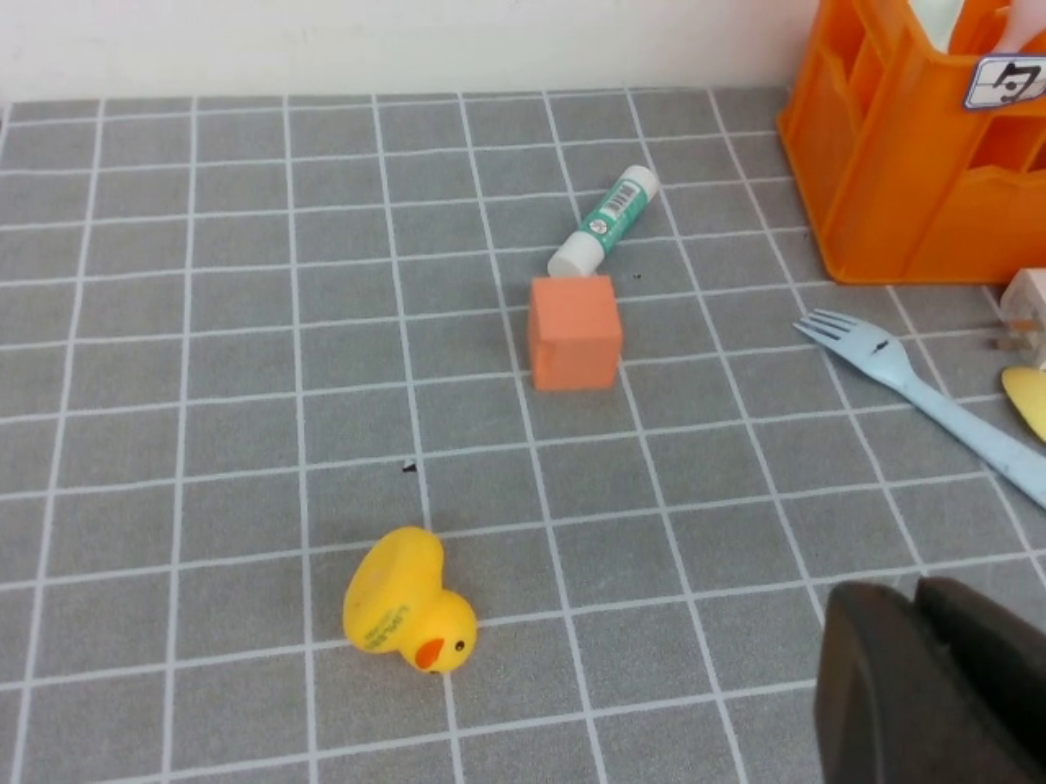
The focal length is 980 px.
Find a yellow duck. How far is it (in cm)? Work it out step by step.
Position in the image: (401, 608)
Edges: (353, 576), (474, 618)
Size in pixels = √((474 − 353)² + (618 − 576)²) = 128 px
Real size ≈ 4.7 cm
Distance from the camera = focal length × real size / size in pixels = 980 × 4.7 / 128 = 36.0 cm
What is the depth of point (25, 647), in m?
0.367
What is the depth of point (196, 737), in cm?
35.0
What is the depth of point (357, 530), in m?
0.403
